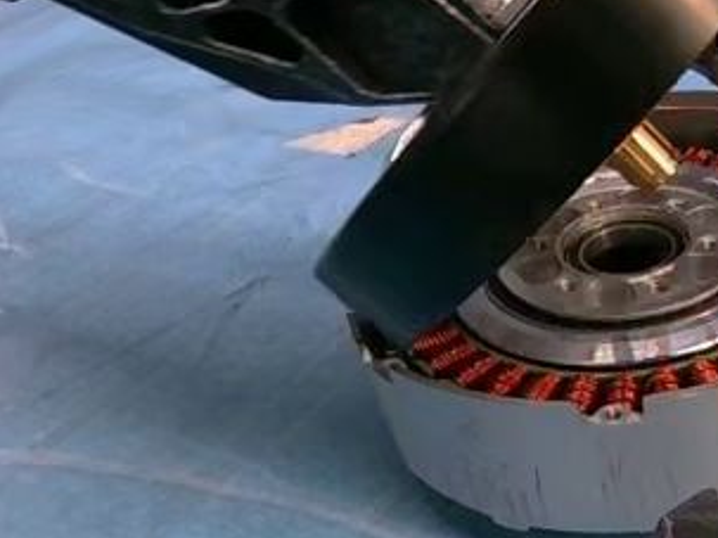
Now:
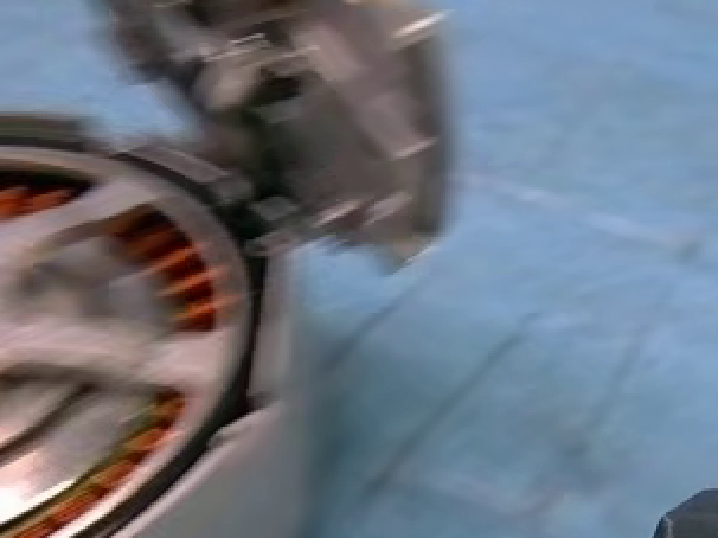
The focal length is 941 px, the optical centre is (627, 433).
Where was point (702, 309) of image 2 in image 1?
out of view
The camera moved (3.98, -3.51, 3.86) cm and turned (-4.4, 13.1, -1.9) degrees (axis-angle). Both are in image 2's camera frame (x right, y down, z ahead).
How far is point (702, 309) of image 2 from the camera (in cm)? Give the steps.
In image 1: out of view, so can't triangulate
Estimated depth ≈ 17.6 cm
